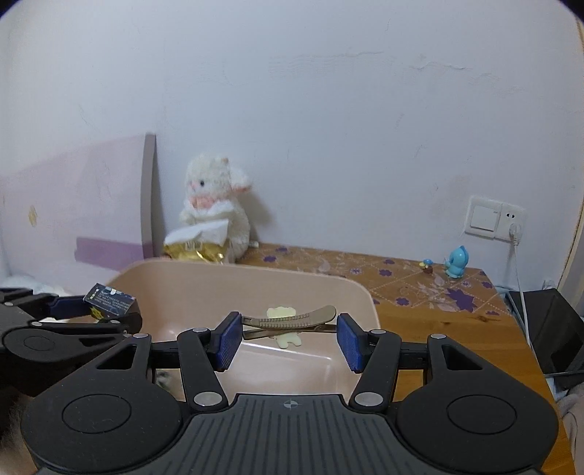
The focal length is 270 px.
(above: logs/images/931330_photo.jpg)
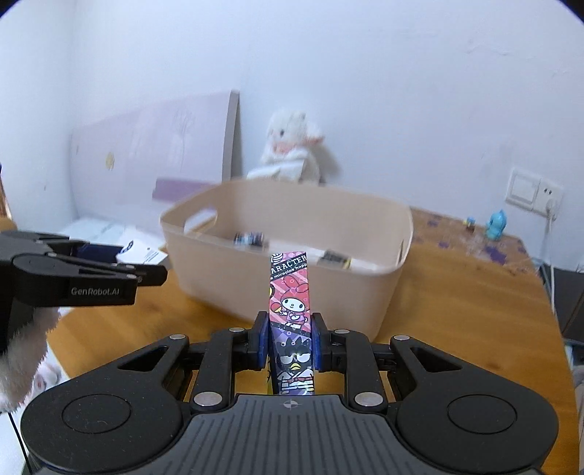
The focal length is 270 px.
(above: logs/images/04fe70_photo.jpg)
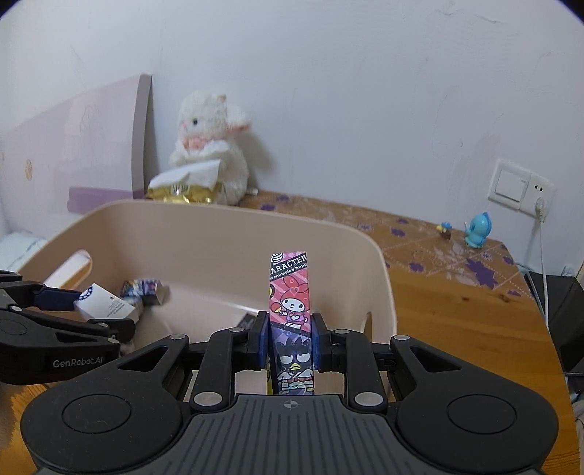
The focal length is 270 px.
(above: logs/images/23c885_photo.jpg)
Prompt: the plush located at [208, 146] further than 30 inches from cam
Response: no

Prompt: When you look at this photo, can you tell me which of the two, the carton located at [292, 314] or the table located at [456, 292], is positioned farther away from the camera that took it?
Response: the table

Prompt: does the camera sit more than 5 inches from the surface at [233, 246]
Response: yes

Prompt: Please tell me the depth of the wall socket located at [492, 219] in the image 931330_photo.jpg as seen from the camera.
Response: 19.7 inches

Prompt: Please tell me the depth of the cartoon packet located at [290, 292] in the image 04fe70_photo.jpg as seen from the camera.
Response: 5.3 inches

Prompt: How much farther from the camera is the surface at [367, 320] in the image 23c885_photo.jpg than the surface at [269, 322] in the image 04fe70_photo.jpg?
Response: 2.8 inches

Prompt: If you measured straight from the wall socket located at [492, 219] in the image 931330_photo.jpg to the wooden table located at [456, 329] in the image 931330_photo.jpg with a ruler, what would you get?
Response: 12.2 inches

